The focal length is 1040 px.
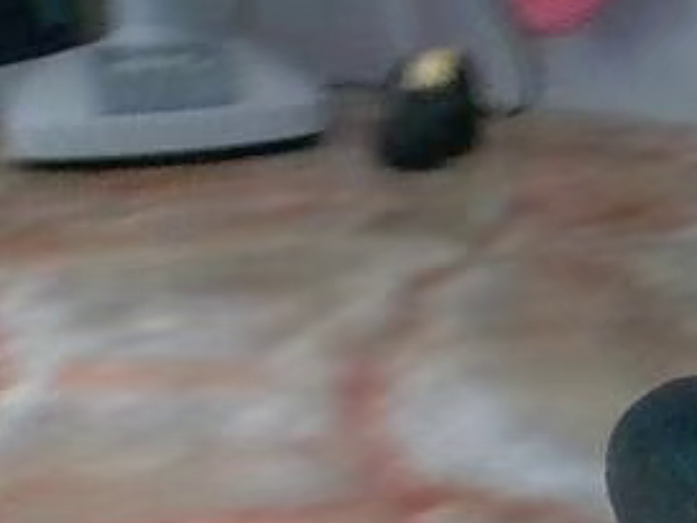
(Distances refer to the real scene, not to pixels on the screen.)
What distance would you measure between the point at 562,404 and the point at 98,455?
0.17 m

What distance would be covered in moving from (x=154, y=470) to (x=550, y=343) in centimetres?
17.9

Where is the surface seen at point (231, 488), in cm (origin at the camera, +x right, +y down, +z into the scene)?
(-3.8, 7.4, 33.0)

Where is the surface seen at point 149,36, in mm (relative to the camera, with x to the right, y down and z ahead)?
(-150, -167, 788)

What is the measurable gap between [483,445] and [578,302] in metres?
0.14

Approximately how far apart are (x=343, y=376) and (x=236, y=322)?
0.07 meters

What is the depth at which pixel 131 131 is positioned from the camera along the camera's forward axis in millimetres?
694

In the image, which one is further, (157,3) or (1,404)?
(157,3)

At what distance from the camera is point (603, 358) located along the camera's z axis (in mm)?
422

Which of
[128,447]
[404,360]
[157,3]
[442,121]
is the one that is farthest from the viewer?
[157,3]

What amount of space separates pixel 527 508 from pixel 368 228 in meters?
0.27

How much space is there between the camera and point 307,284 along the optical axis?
49.5 centimetres

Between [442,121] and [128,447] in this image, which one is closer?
[128,447]

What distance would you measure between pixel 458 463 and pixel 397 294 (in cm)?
14.7

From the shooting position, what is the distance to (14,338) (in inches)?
17.23

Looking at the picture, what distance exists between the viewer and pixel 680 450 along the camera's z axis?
0.312 feet

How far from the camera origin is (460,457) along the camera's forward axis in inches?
13.72

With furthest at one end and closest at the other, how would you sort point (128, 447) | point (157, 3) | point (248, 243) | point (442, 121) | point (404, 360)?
point (157, 3) > point (442, 121) > point (248, 243) > point (404, 360) > point (128, 447)

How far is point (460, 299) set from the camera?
0.48 metres

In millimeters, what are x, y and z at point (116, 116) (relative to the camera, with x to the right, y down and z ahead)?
(-156, -97, 698)

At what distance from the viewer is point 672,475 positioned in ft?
0.31

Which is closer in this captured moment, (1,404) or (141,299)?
(1,404)

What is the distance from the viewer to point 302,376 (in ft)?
1.33
